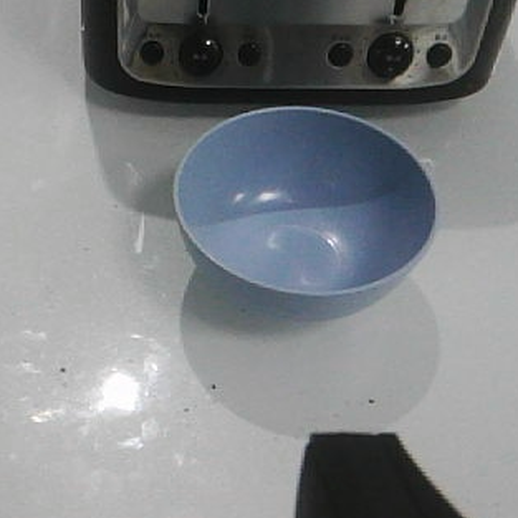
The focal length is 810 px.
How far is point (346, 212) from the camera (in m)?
0.471
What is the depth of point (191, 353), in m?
0.427
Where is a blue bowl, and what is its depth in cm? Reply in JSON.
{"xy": [306, 212], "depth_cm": 47.9}
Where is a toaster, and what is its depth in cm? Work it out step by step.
Location: (303, 10)
Edge pixels: (81, 19), (510, 19)
Apparent size = 510 - 81 = 429 px
Real size ≈ 25.5 cm
Distance = focal length · real size / apparent size = 810 · 25.5 / 429 = 48.1 cm
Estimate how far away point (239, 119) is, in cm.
45.2
